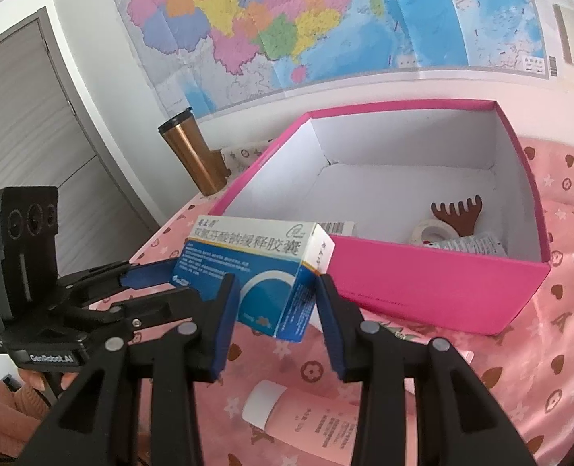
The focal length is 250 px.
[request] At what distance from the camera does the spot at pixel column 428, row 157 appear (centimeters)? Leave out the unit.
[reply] 30.7
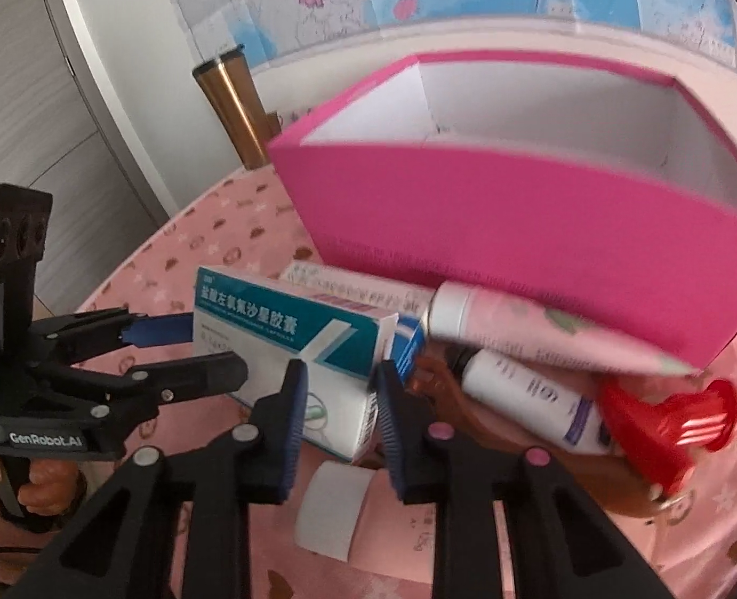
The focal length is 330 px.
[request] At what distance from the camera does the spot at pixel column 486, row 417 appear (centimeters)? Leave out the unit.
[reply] 14.3
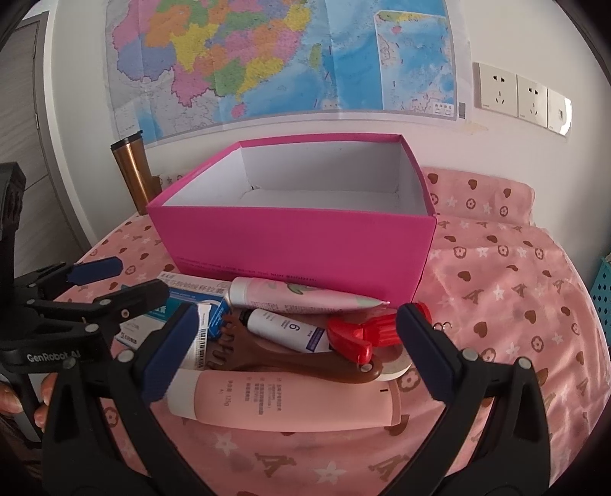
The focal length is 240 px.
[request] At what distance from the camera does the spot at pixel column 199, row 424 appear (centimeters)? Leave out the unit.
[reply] 13.3
